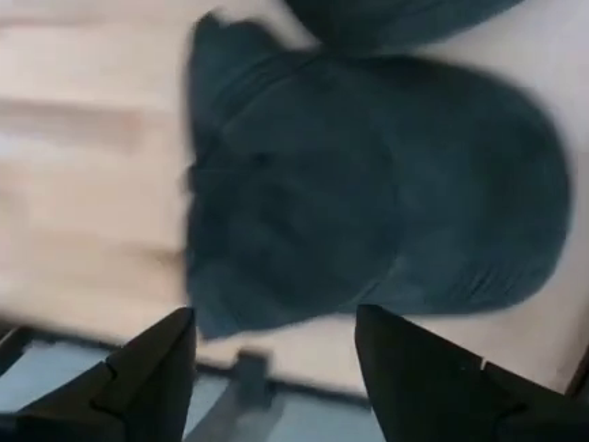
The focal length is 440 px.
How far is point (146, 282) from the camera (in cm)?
33.7
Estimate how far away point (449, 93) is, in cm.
21.4
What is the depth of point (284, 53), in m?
0.228
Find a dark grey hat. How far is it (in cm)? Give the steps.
Pixel: (380, 176)
Endpoints: (190, 176), (568, 179)
Size in pixels = √((568 - 190)² + (179 - 176)²) = 378 px
True size ≈ 20.2 cm
Distance from the camera = focal length · true size / size in pixels = 440 · 20.2 / 378 = 23.5 cm
